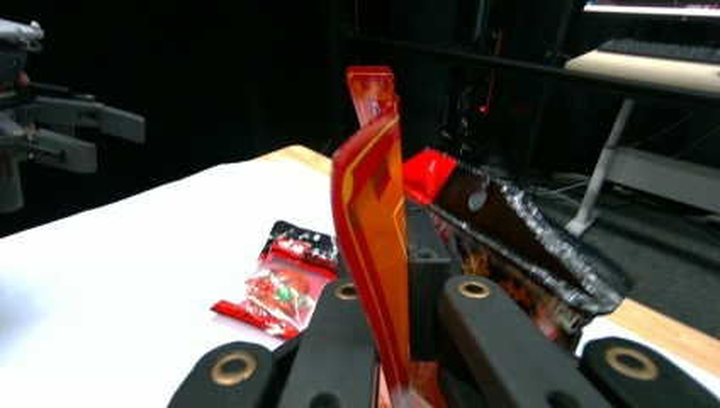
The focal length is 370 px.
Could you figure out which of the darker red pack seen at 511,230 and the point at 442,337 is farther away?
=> the darker red pack seen at 511,230
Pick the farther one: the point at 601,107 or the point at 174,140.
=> the point at 601,107
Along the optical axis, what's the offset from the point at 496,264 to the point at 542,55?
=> 1.307 m
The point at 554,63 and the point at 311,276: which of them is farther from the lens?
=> the point at 554,63
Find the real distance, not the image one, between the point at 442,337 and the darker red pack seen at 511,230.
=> 0.110 m
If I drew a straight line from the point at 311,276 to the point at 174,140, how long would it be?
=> 1.075 m
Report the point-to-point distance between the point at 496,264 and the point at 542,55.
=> 1.607 m
